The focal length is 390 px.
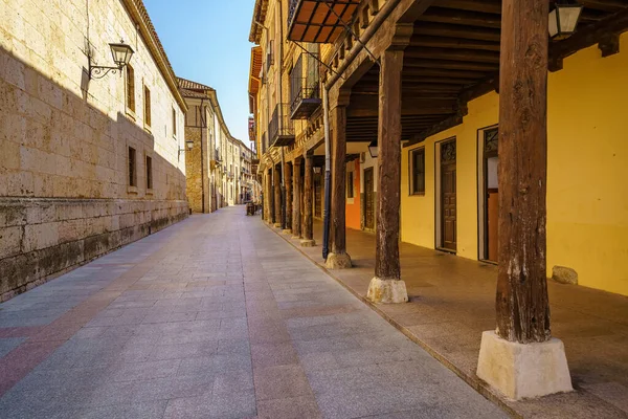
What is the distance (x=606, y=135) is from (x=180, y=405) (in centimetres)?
551

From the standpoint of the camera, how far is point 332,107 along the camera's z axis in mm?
7090

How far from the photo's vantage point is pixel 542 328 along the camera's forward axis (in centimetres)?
248

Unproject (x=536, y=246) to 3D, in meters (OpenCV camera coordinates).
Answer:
(1.40, 0.23, 2.46)

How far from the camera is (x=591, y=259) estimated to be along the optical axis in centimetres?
509

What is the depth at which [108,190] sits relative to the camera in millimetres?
9734

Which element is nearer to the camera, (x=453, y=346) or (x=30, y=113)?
(x=453, y=346)

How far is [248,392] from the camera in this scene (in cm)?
270

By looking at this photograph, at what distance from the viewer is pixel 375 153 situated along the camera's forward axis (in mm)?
10594

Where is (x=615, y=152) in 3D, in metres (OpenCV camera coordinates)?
(3.66, -0.69, 4.73)

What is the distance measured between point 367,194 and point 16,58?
1050cm

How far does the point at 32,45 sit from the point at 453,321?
7.17 meters

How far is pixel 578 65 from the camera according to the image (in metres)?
5.18

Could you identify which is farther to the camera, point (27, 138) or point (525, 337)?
point (27, 138)

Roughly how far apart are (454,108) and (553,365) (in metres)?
6.41

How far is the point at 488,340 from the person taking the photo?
2.64 metres

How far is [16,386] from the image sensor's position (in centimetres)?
284

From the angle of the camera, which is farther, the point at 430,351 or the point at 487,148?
the point at 487,148

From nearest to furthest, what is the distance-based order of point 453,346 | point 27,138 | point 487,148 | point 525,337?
point 525,337
point 453,346
point 27,138
point 487,148

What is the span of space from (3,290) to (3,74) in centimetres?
290

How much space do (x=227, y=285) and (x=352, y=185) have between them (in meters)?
10.1

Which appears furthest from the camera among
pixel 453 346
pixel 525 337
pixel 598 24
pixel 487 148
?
pixel 487 148

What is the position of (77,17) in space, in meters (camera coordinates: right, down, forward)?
(-4.77, -3.88, 7.88)
